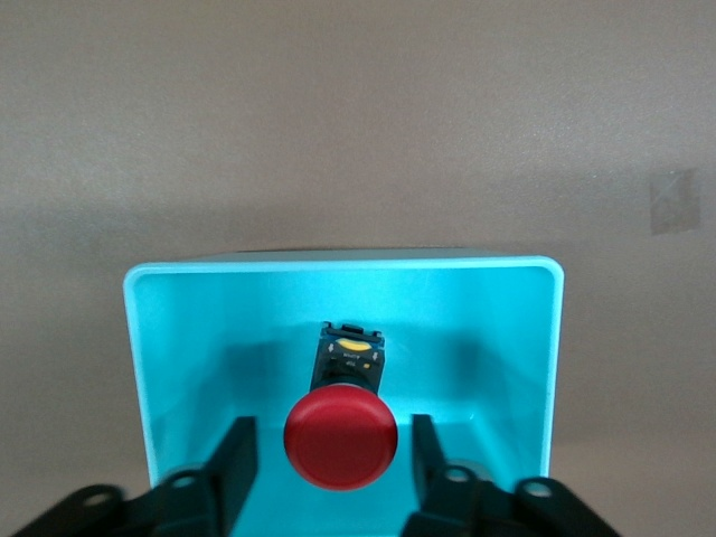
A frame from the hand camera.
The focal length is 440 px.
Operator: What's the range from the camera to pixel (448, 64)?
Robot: I'd estimate 19.1 cm.
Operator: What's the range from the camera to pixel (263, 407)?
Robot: I'd estimate 22.2 cm.
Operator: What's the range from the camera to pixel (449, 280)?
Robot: I'd estimate 20.8 cm.
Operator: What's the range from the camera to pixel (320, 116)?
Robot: I'd estimate 19.5 cm.
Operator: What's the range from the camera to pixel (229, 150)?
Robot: I'd estimate 19.7 cm.
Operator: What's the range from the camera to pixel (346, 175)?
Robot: I'd estimate 20.0 cm.
